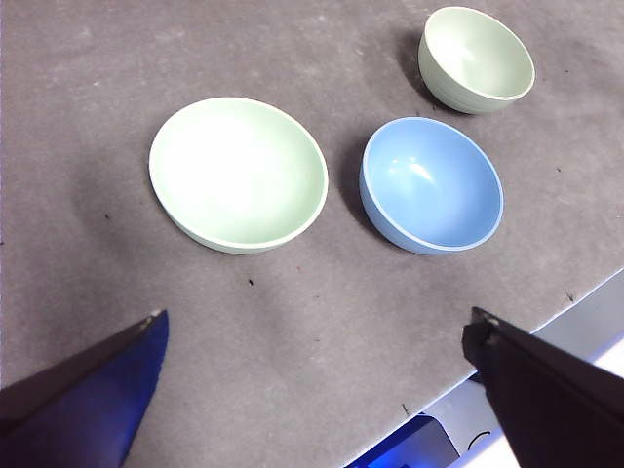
Q: Does moving the blue bowl near (x=430, y=185) to the image centre require decreasing its x-coordinate?
A: yes
B: no
A: A
Q: When the blue bowl near (x=430, y=185) is dragged toward the photo's centre, which side of it leads, right or left?
A: left
B: right
A: A
